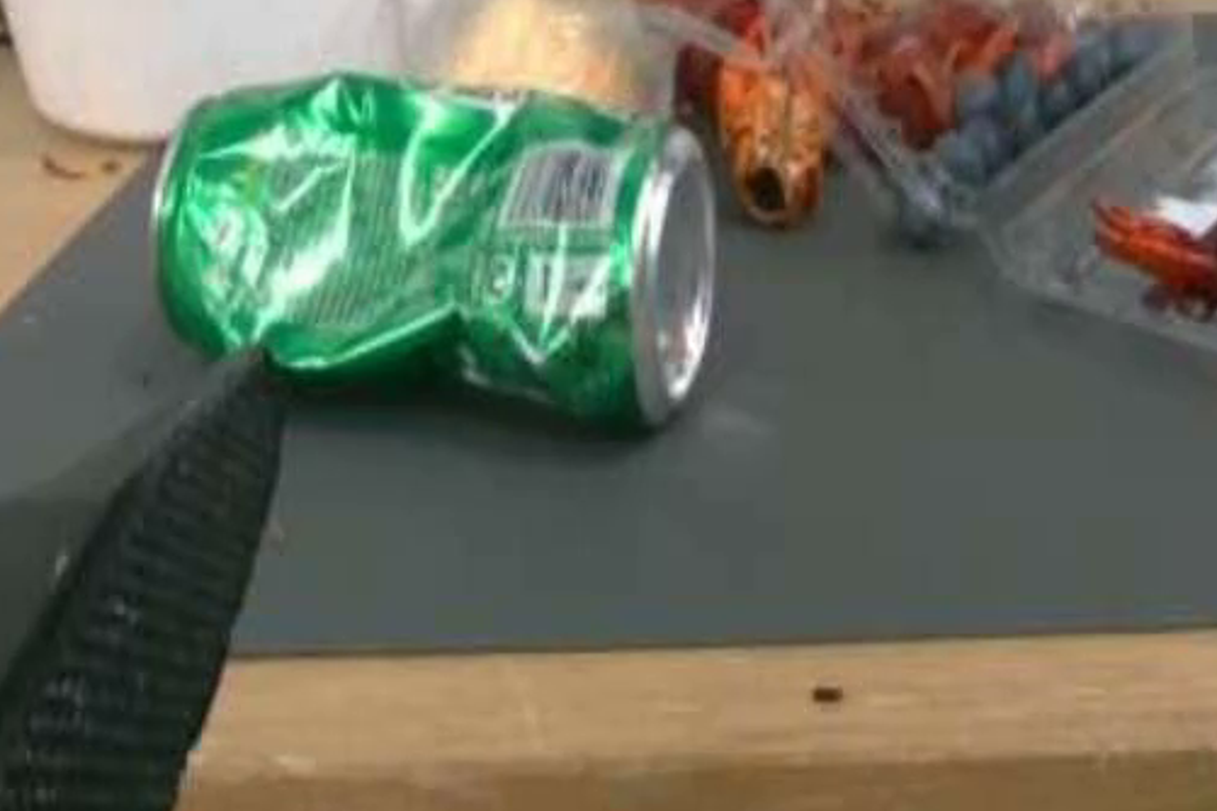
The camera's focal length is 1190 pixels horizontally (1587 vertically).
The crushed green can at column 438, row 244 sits 29.9 centimetres from the camera.
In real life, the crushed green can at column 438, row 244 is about 14.5 centimetres long.
